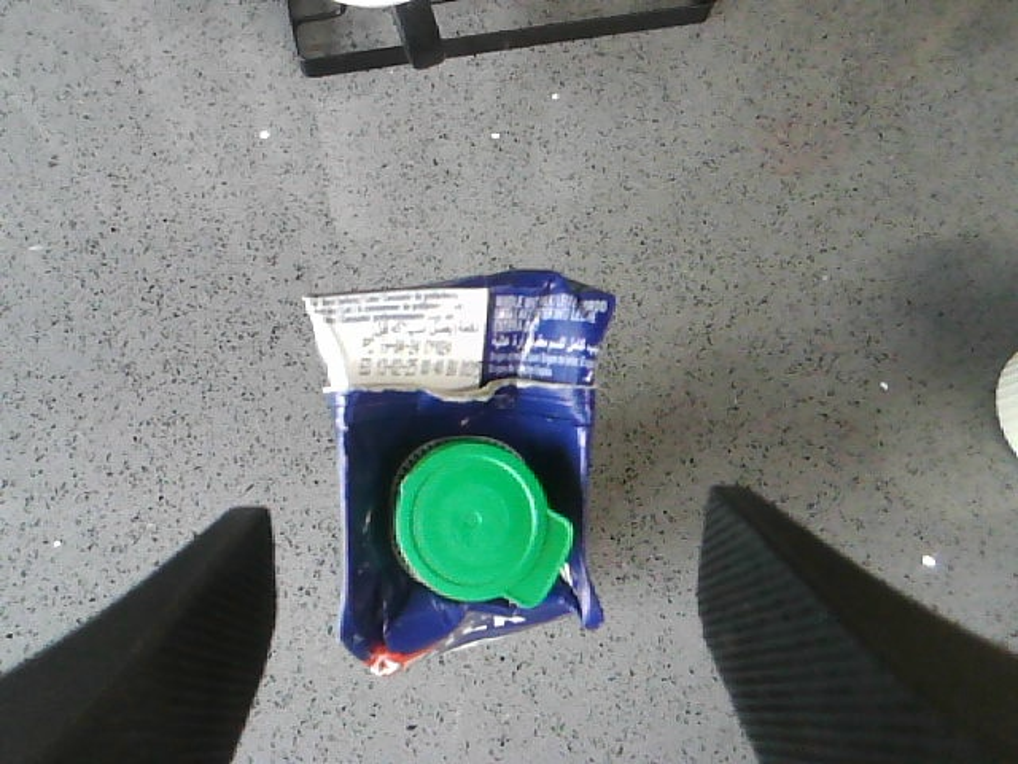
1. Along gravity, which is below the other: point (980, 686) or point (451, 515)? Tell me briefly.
It's point (451, 515).
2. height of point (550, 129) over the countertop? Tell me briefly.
It's 0.0 inches up.
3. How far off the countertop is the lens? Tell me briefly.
The camera is at 14.2 inches.
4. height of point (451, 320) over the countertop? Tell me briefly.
Its height is 7.9 inches.
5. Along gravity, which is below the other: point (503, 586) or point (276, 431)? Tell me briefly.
Point (276, 431) is lower.
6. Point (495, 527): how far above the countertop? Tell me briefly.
Its height is 7.8 inches.
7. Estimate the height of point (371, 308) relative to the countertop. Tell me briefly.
It's 8.0 inches up.
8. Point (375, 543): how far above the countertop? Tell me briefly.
It's 7.4 inches up.
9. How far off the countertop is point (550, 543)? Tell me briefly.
Its height is 7.8 inches.
